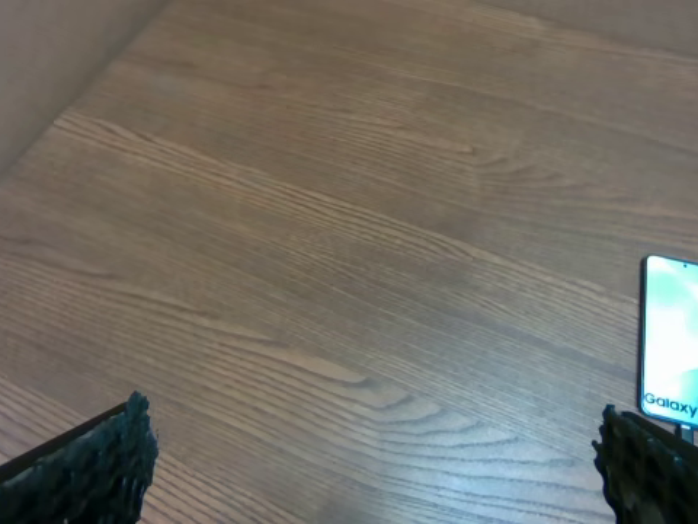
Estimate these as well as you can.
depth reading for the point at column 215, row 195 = 513 millimetres
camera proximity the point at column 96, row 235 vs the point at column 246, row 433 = the point at column 246, row 433
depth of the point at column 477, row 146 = 525 millimetres
